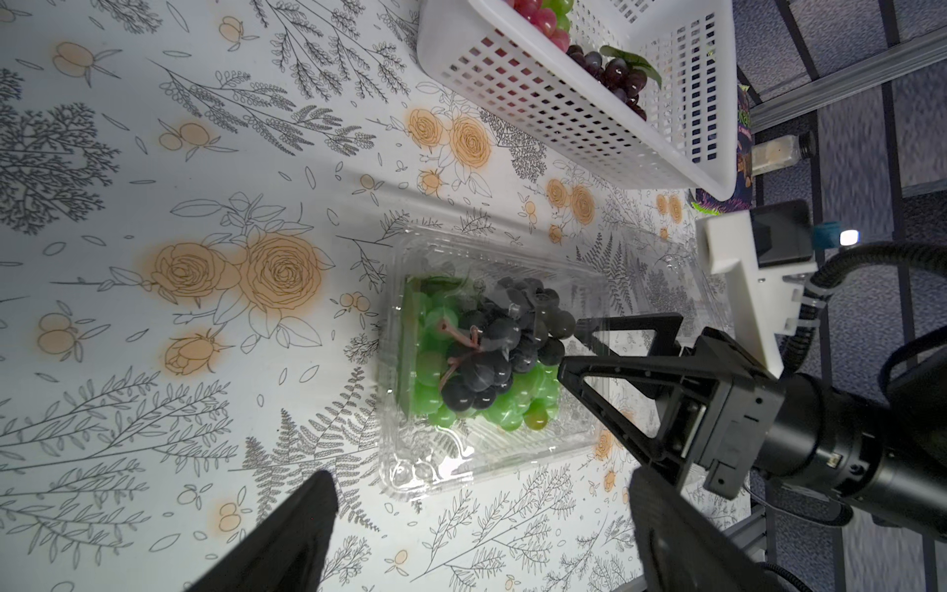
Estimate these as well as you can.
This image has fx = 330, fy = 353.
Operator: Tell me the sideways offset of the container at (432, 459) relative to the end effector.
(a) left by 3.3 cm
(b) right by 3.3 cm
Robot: (a) left by 3.3 cm
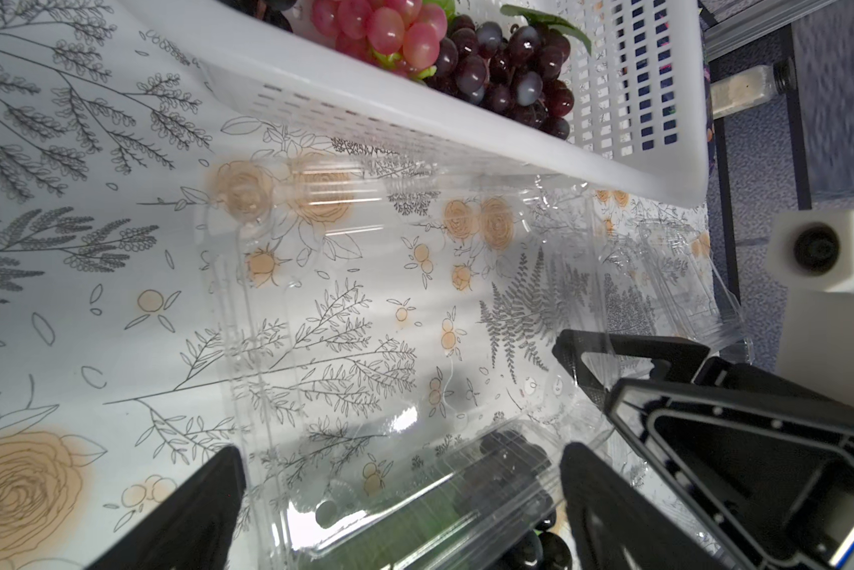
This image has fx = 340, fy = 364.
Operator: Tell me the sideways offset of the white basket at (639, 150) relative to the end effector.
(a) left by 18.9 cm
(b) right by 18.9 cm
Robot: (b) right by 18.9 cm
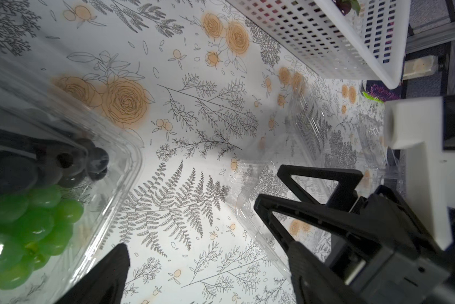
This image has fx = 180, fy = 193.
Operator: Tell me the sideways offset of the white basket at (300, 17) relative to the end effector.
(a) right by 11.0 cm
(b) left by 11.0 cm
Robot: (a) right by 11.0 cm
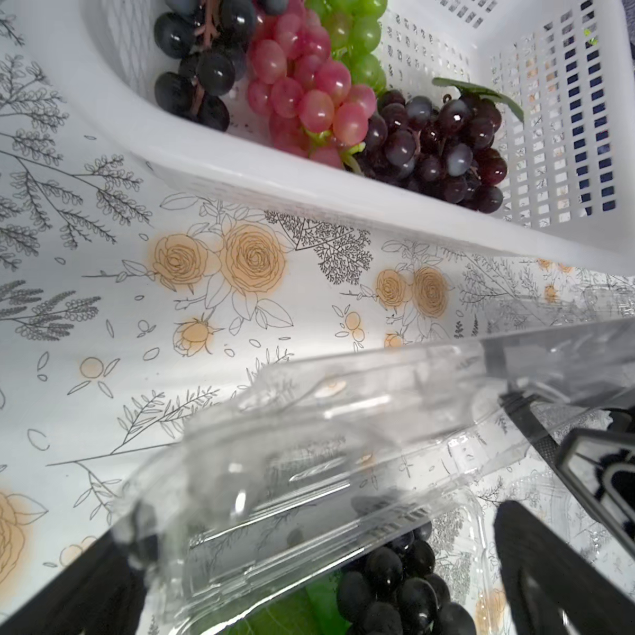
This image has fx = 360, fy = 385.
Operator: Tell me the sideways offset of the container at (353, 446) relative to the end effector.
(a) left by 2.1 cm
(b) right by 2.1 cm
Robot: (b) right by 2.1 cm
